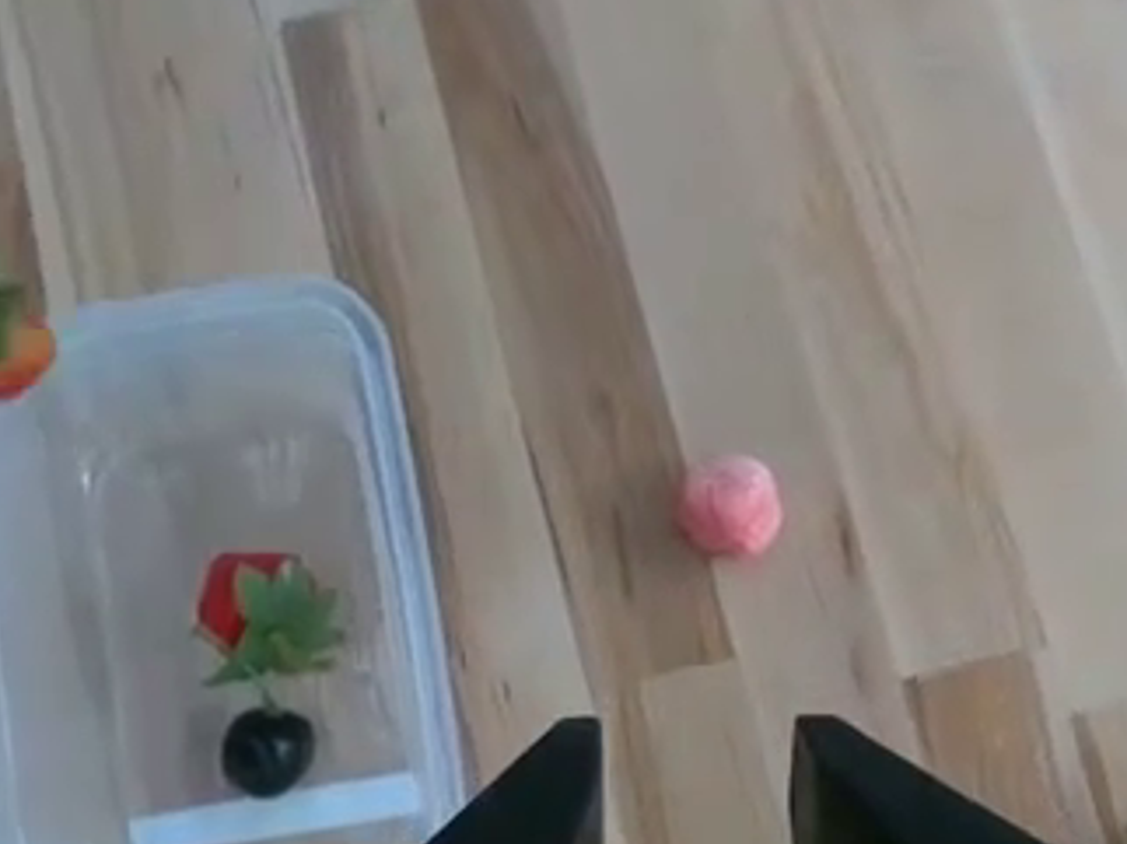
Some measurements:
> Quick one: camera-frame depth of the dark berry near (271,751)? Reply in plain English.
It's roughly 12.1 in from the lens.
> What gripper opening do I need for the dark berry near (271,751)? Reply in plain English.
Around 1.0 in across.
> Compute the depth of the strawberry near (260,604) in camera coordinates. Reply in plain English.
Around 11.8 in.
